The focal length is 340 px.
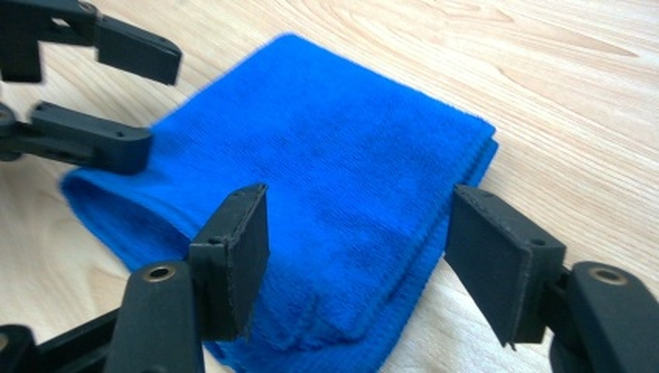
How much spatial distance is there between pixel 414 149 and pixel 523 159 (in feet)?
0.208

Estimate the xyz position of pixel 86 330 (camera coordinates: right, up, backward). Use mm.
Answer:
(-44, -26, -61)

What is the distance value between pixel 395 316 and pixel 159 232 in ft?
0.343

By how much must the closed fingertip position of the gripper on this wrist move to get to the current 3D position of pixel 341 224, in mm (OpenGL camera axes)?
(-4, -9, -25)

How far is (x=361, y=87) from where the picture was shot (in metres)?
0.159

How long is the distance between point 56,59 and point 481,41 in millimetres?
325

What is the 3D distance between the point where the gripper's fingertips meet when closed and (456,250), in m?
0.034

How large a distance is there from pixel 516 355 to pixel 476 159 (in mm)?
75

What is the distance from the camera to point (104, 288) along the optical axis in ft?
0.507

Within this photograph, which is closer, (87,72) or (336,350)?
(336,350)

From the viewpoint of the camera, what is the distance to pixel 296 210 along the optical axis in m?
0.143

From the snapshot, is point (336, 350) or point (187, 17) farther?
point (187, 17)

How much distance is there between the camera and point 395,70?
212mm

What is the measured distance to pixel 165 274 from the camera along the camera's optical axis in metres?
0.066

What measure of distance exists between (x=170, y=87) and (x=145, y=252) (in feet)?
0.439

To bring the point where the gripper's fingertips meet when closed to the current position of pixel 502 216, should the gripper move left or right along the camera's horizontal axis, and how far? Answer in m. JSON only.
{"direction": "right", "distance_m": 0.032}

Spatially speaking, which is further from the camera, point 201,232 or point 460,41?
point 460,41

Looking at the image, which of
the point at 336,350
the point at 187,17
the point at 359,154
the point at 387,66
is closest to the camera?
the point at 336,350

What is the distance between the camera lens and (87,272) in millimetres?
160

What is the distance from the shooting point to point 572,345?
6.0 centimetres

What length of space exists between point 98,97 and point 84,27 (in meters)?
0.084

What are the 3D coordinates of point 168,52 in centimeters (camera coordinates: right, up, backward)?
(-8.7, 7.3, -18.2)

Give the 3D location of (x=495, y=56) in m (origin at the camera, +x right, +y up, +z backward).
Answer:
(0.103, 0.080, -0.209)

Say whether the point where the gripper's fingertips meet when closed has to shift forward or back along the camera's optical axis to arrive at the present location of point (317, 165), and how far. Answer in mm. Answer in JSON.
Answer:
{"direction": "forward", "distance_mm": 37}

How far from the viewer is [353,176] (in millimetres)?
145

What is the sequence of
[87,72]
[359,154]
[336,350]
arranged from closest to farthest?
[336,350] < [359,154] < [87,72]

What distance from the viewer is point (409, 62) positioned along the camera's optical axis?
215 millimetres
